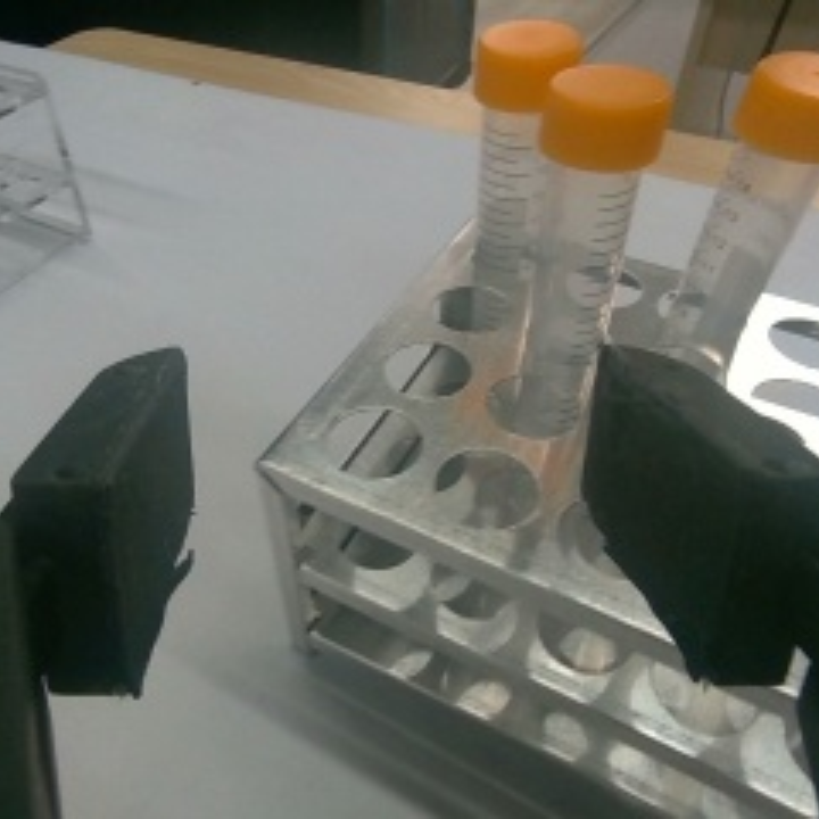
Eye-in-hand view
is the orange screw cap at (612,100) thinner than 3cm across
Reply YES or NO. YES
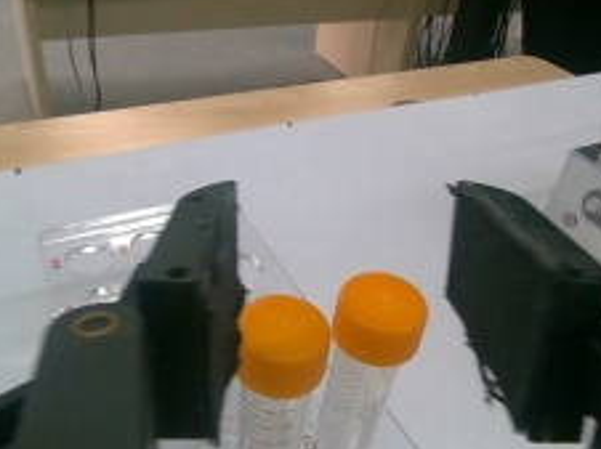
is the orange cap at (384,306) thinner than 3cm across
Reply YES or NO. YES
